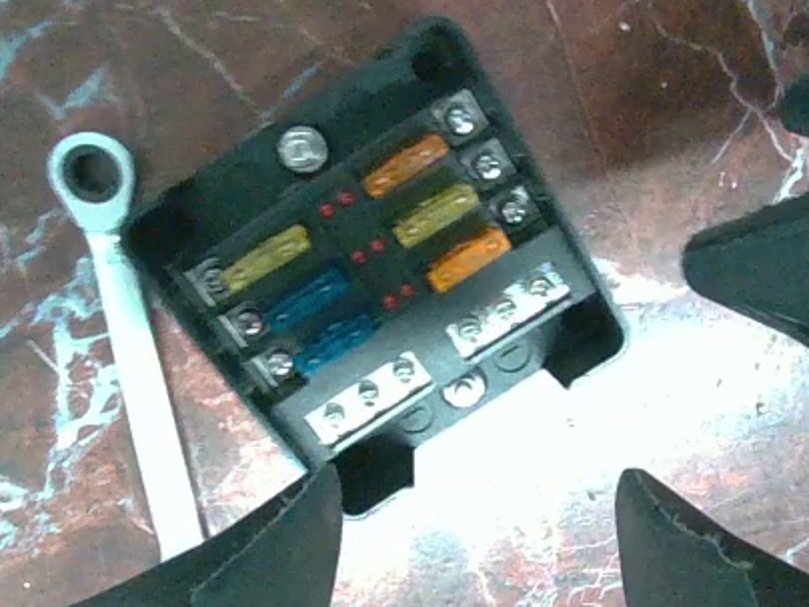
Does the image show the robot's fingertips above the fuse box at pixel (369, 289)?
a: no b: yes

a

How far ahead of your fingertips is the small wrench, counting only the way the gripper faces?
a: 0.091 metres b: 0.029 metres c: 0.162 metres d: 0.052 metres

d

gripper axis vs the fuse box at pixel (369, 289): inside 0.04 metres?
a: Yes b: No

a

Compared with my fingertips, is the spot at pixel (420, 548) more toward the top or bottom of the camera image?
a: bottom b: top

a

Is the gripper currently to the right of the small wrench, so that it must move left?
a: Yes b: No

a

